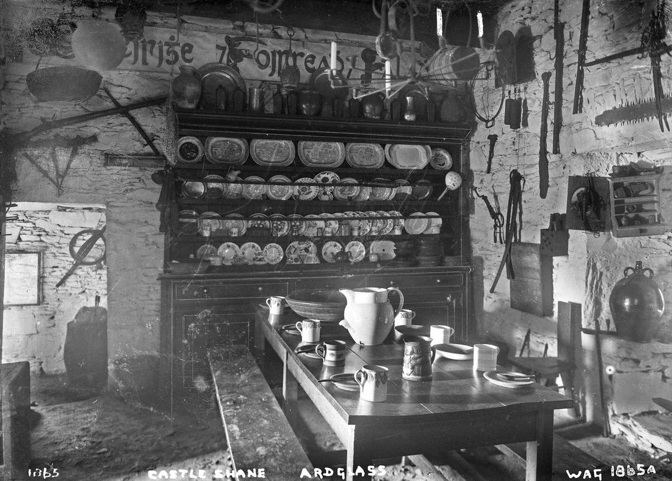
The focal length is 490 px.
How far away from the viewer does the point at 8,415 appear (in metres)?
2.67

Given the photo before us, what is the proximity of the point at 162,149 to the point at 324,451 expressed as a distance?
9.84 ft

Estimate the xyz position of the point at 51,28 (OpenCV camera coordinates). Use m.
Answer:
(-2.40, -1.78, 4.15)

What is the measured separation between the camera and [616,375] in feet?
11.0

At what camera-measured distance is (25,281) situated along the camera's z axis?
4117 mm

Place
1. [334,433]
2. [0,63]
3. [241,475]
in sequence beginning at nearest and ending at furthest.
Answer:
[241,475] → [334,433] → [0,63]

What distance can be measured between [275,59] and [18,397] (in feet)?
11.4

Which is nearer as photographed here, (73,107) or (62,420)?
(62,420)

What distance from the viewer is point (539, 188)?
4.16 metres

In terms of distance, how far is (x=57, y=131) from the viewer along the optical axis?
416 centimetres

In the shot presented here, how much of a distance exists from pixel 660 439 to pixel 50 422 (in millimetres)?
3991

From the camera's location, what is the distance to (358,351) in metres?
2.17

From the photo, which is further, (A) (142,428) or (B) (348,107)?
(B) (348,107)

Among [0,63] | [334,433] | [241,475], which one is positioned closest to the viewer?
[241,475]

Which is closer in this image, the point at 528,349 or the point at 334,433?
the point at 334,433

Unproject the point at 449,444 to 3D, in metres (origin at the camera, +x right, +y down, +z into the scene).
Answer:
(0.37, 0.66, 1.59)

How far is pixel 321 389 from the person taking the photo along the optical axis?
173 centimetres

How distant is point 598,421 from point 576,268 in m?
1.10

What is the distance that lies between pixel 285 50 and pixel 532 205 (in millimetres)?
2711

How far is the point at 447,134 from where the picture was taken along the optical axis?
5.00m

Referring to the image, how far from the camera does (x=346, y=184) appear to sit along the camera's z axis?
4.76 metres

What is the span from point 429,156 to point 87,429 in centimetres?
382

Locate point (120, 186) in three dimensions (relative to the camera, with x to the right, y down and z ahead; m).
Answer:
(-1.89, -0.47, 4.32)
